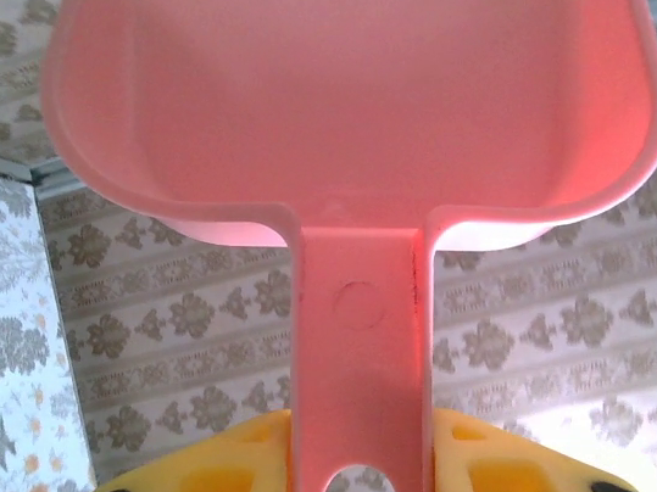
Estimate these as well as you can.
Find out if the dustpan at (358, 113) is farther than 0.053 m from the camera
yes

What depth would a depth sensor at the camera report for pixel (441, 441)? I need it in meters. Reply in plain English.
0.074 m, roughly.

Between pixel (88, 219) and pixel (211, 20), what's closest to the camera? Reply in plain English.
I'd say pixel (211, 20).

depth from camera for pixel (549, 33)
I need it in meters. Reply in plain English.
That's 0.132 m.

